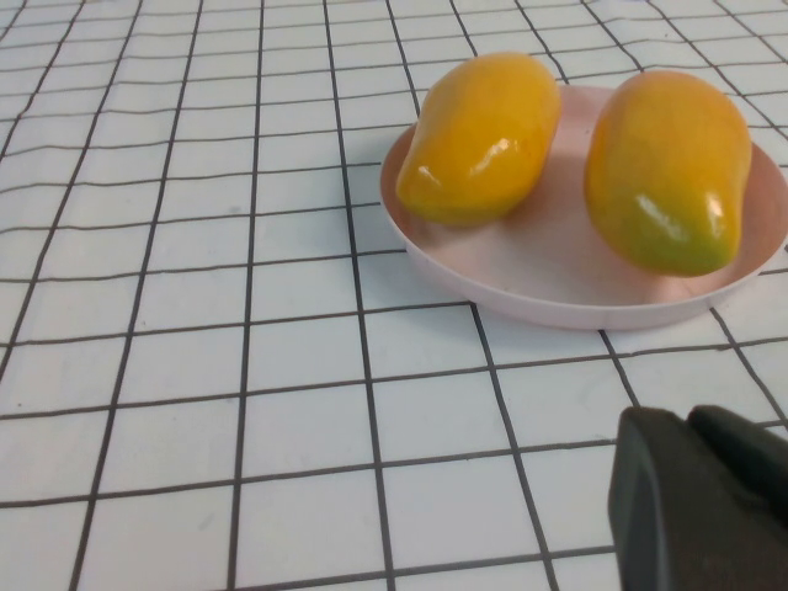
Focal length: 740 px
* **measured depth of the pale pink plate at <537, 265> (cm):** 33.1
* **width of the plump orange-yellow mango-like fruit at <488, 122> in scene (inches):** 2.4
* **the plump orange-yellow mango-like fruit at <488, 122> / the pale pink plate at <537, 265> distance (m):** 0.066
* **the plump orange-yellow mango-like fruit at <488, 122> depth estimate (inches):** 12.7
